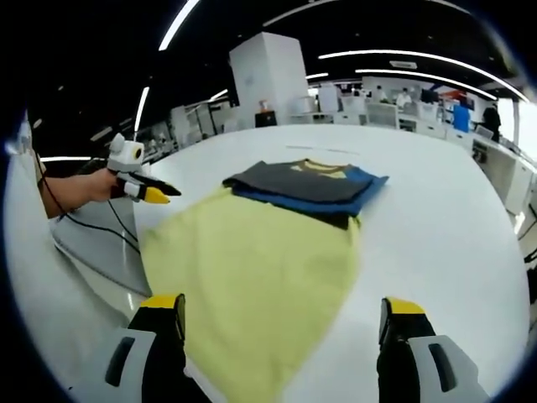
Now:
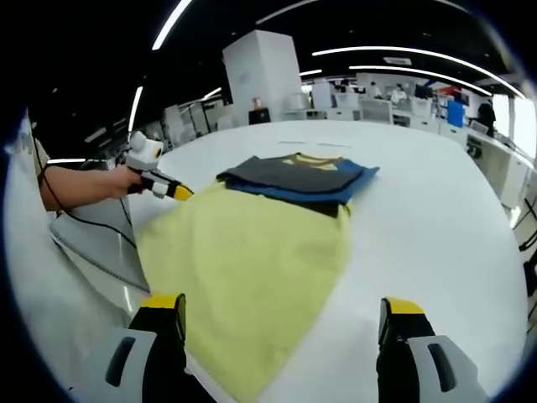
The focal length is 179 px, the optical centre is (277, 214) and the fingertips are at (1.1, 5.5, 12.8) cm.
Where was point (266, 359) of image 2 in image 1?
[272, 373]
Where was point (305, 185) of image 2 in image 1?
[314, 193]
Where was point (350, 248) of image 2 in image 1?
[360, 260]
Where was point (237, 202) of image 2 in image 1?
[244, 210]
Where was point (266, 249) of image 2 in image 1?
[273, 261]
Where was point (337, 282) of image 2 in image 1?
[347, 296]
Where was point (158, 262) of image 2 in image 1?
[161, 270]
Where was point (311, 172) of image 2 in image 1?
[320, 180]
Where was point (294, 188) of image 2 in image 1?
[303, 197]
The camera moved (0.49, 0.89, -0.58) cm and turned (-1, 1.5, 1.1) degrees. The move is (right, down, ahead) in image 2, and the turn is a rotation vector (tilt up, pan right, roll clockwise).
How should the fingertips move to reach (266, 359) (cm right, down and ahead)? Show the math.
Same point in image 1: (272, 373)
Lens distortion: too large to triangulate
Estimated depth ≈ 9.9 cm
Right of the camera ≈ -0.8 cm
Down from the camera ≈ 10.7 cm
Offset = (right, down, depth) − fingertips = (-0.8, 10.7, 9.9) − (1.1, 5.5, 12.8) = (-1.9, 5.2, -2.9) cm
Between the fingers? no
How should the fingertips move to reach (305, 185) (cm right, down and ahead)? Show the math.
Same point in image 1: (314, 193)
Lens distortion: small
Without the rotation = (314, 193) rotated by (1, -1.5, -1.1) degrees = (309, 189)
Shift in x = 309 − 305 = 4 px, too small to triangulate
Estimated depth ≈ 28.3 cm
Right of the camera ≈ 4.6 cm
Down from the camera ≈ -4.7 cm
Offset = (right, down, depth) − fingertips = (4.6, -4.7, 28.3) − (1.1, 5.5, 12.8) = (3.5, -10.2, 15.5) cm
Between the fingers? no
